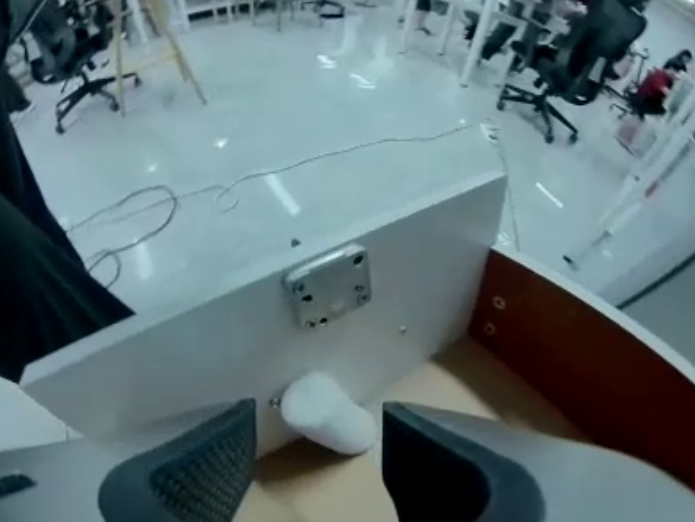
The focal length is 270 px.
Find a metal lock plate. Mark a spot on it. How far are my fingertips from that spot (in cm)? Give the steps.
Where the fingertips would meet: pixel (293, 394), depth ≈ 10.7 cm
Metal lock plate: pixel (331, 286), depth ≈ 13.0 cm
Forward = object depth - fingertip depth = 13.0 - 10.7 = 2.3 cm
Right of the fingertips ≈ 1.8 cm
Down from the fingertips ≈ -4.4 cm
Total distance = sqrt(forward^2 + right^2 + down^2) = sqrt(2.3^2 + 1.8^2 + (-4.4)^2) = 5.3 cm
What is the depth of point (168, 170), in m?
0.967
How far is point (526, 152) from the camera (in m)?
1.194
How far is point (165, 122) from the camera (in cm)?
113.9
